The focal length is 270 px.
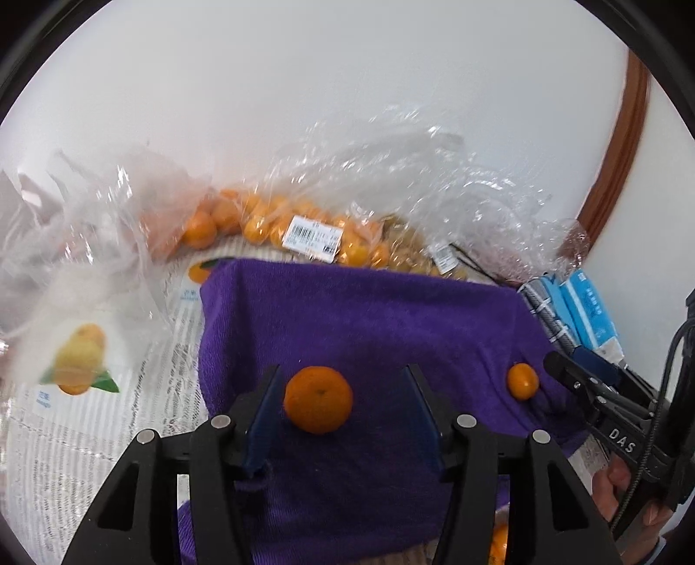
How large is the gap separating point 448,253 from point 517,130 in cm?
27.5

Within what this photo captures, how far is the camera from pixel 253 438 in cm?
7.1

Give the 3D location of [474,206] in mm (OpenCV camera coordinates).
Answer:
(200, -146, 354)

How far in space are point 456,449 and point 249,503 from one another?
0.396ft

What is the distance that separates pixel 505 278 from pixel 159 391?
40.3 cm

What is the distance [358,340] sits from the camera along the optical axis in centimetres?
21.9

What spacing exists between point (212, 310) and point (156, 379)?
67 mm

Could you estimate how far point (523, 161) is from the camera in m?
0.345

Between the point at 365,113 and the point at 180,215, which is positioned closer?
the point at 180,215

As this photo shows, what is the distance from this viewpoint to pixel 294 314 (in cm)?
21.3

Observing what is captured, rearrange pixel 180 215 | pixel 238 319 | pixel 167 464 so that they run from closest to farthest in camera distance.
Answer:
pixel 167 464 → pixel 238 319 → pixel 180 215

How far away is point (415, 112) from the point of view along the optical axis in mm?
283

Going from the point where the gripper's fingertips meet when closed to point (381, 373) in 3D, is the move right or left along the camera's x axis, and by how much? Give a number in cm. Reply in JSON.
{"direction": "right", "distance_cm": 3.0}

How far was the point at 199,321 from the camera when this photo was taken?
195 millimetres

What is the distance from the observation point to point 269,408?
9.0 centimetres

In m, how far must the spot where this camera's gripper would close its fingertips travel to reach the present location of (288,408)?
0.044

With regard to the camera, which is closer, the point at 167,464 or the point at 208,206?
the point at 167,464

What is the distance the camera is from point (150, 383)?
5.76 inches

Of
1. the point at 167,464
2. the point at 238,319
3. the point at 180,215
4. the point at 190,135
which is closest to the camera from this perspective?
the point at 167,464

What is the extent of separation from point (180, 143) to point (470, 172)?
1.335 ft

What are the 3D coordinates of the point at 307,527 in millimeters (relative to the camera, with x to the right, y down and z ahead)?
(-20, 130, 111)

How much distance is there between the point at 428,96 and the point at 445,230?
0.192 m

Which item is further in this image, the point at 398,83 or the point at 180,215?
the point at 398,83

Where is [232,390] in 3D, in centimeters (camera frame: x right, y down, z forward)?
(-6.4, 5.2, 14.1)

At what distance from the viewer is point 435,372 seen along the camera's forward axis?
0.213 m

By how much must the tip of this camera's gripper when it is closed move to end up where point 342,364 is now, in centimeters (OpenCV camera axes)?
(0.0, 1.3, 6.8)

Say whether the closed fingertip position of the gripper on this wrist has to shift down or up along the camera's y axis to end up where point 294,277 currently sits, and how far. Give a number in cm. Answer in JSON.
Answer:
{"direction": "up", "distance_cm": 5.5}
